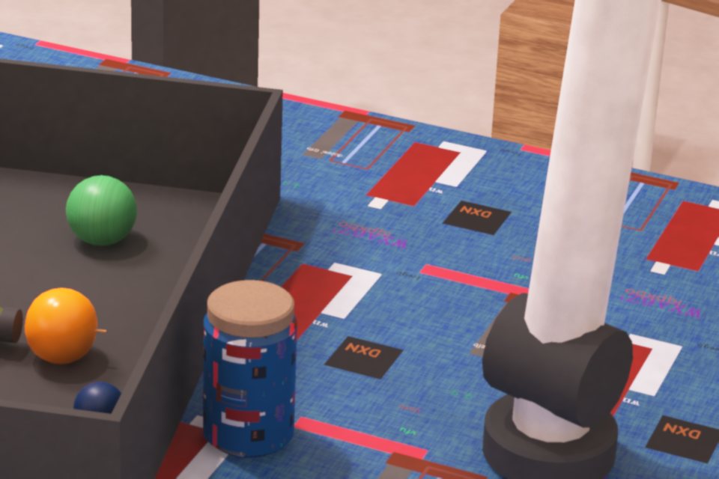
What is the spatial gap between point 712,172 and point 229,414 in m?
2.136

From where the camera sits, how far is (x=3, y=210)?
215.3 cm

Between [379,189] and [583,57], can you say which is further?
[379,189]

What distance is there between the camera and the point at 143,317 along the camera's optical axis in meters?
1.986

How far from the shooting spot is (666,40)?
4.272m

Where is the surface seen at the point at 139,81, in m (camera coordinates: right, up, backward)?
(-0.216, 0.155, -2.161)

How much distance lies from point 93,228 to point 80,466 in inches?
17.69

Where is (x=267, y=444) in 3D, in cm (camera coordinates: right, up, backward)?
(-7.5, -16.7, -179.5)

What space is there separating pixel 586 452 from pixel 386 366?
0.780 feet

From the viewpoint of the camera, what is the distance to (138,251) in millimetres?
2092

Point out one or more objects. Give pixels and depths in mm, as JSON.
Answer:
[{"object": "ball", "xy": [101, 210], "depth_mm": 2058}]

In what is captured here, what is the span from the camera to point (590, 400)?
5.727 feet

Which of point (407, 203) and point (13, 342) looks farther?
point (407, 203)

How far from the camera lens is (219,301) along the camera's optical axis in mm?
1765

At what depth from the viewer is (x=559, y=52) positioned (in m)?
3.448

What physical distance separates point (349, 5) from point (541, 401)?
2678mm

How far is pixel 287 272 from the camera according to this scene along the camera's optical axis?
81.70 inches
